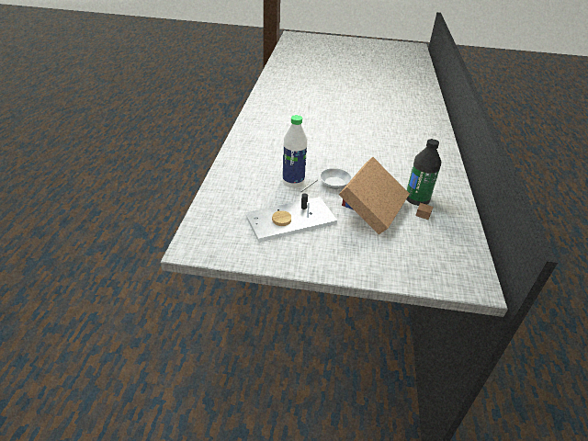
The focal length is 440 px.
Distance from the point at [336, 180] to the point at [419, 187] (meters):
0.235 m
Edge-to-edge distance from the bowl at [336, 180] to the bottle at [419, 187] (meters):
0.155 m
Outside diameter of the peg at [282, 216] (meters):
0.050 m
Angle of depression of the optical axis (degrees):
39°
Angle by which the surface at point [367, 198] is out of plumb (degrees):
58°
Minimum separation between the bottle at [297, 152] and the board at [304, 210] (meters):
0.075 m
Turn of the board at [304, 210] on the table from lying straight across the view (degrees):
22°
